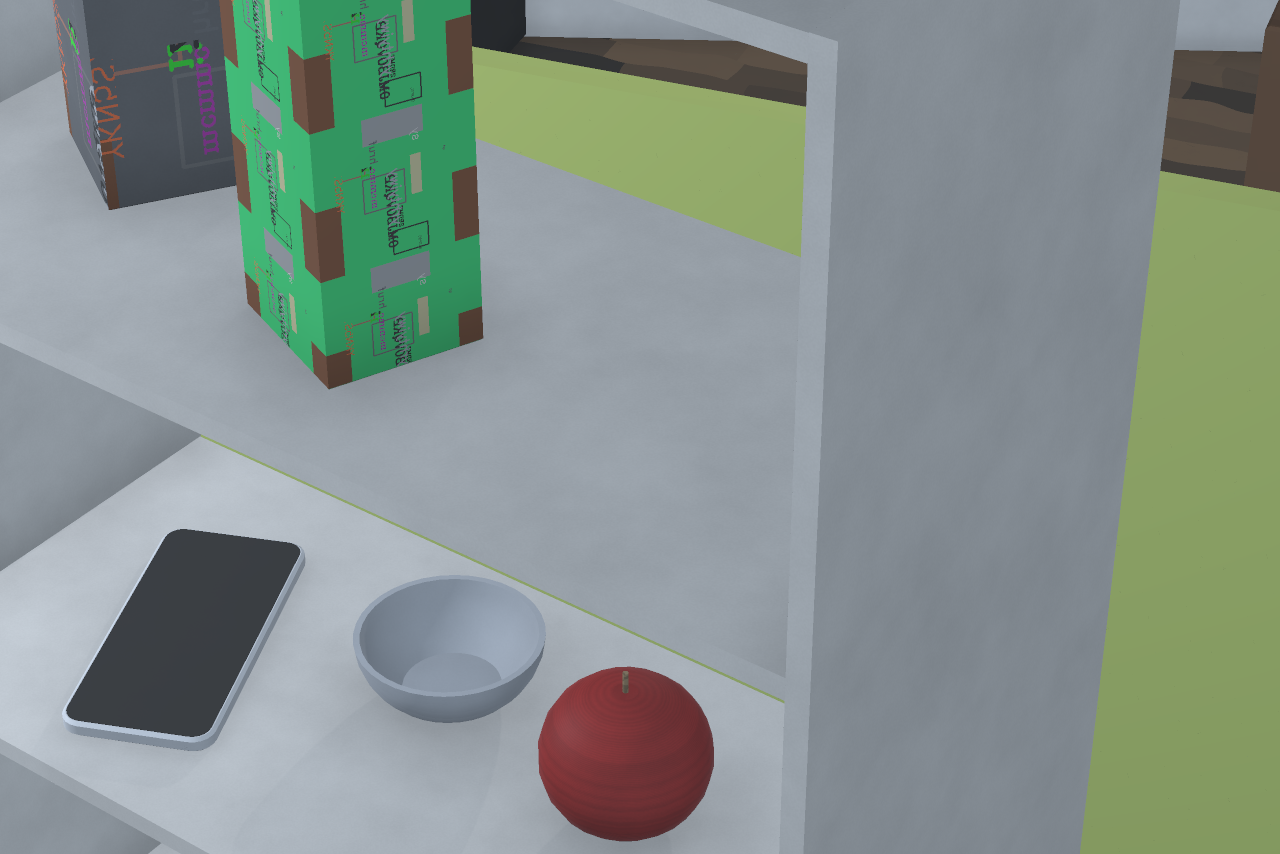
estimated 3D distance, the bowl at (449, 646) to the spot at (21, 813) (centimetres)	28
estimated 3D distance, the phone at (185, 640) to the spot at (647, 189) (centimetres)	48
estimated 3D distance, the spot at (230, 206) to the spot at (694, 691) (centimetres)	31
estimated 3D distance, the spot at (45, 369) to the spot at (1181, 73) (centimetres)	298
